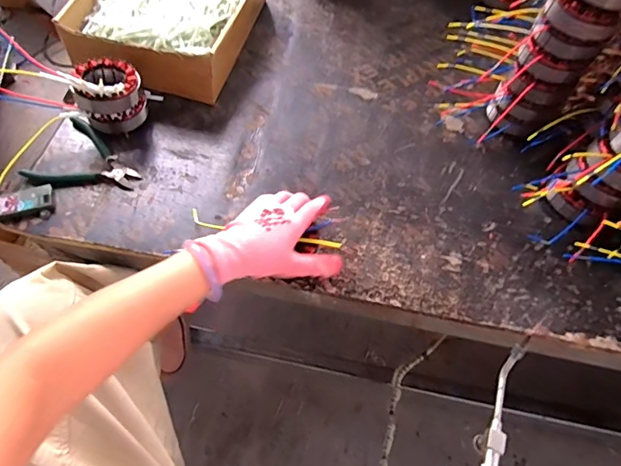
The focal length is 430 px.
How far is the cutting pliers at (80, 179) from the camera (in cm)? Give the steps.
Edge pixels: (70, 117), (137, 180)
Actual size across the line of sight ≈ 12.6 cm
Size in the image = √((137 − 70)² + (180 − 117)²) = 92 px
Distance = focal length × actual size ÷ size in the image = 430 × 12.6 ÷ 92 = 58.9 cm
